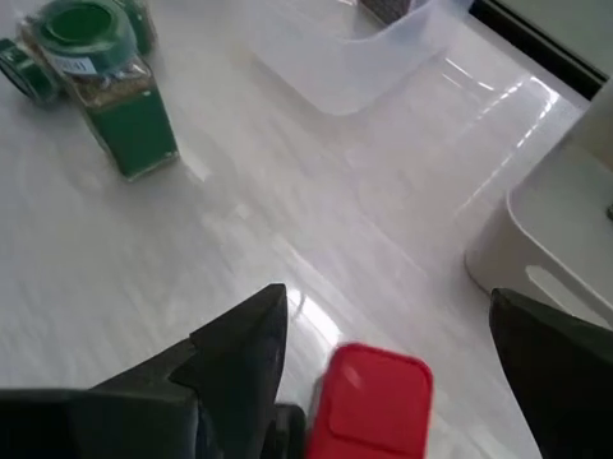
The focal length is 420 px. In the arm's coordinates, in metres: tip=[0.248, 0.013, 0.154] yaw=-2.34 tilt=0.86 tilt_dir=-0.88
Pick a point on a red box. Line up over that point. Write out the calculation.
Red box: at (373, 398)
Going straight down, the gripper lands at: (351, 360)
Error right in the image ≈ 0.008 m
Error up in the image ≈ -0.016 m
Image right, in the arm's axes = (cos(yaw), sin(yaw)) = (cos(-2.34), sin(-2.34)) = (-0.696, -0.718)
Image up, in the arm's axes = (-sin(yaw), cos(yaw)) = (0.718, -0.696)
Move = error right * image right + error up * image up = 0.008 * (-0.696, -0.718) + (-0.016) * (0.718, -0.696) = (-0.017, 0.005) m
Goal = tip + move = (0.248, 0.013) + (-0.017, 0.005) = (0.231, 0.018) m
Distance to move = sqrt((-0.017)^2 + 0.005^2) = 0.018 m
Lined up already (within 0.02 m)? 0.018 < 0.02, so yes
